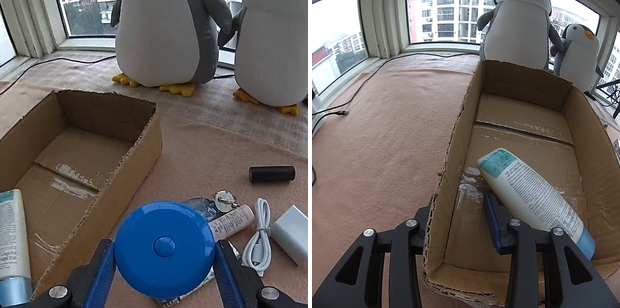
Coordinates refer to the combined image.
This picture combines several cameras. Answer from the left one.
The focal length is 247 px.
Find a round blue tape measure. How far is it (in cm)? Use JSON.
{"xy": [162, 224], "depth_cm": 11.5}
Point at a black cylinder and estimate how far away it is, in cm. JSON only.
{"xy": [272, 174], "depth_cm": 24.7}
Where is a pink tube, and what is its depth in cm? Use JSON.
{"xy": [232, 221], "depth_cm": 21.1}
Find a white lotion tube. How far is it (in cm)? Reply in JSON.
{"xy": [8, 240], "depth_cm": 19.6}
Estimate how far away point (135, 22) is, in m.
0.314
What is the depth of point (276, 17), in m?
0.236
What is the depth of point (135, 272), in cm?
10.8
